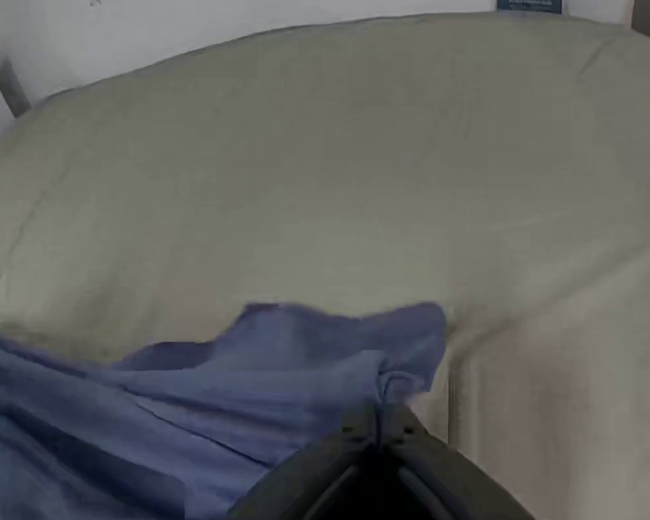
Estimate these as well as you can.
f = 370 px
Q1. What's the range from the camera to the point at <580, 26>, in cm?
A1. 55.7 cm

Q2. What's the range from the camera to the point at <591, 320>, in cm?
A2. 21.3 cm

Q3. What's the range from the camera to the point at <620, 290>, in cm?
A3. 21.6 cm

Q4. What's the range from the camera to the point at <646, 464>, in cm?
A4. 14.6 cm

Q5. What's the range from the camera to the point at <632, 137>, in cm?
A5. 30.3 cm

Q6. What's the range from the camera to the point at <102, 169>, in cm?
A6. 52.3 cm

